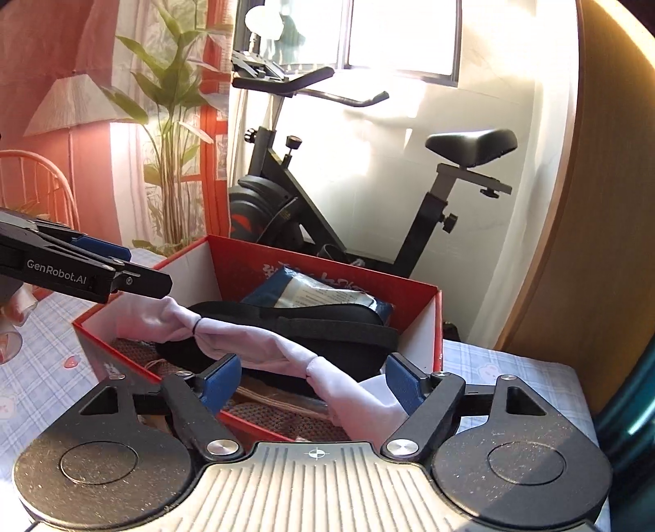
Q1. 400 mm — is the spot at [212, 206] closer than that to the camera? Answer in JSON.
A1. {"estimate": false}

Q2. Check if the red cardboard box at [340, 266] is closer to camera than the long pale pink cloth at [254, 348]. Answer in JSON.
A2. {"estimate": false}

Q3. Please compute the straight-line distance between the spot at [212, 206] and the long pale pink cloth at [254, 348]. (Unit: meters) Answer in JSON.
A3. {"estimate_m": 0.779}

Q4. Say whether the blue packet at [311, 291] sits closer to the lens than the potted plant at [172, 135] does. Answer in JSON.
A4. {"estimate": true}

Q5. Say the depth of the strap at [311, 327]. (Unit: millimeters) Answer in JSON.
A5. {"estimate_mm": 261}

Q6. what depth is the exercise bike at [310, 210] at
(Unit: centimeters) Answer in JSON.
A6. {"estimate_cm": 93.6}

